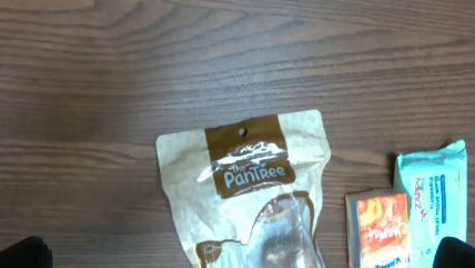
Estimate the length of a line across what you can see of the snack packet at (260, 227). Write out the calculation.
Real size ≈ 12.7 cm
Opposite edges: (179, 239), (317, 220)
Size in pixels = √((317 − 179)² + (239 − 220)²) = 139 px
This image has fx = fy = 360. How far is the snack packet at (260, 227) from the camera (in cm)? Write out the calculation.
Depth = focal length × real size / size in pixels = 360 × 12.7 / 139 = 32.9 cm
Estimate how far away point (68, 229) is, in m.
0.305
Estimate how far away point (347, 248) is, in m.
0.356
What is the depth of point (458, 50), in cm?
37.1
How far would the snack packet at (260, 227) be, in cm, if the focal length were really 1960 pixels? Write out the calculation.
Depth = focal length × real size / size in pixels = 1960 × 12.7 / 139 = 179.1 cm
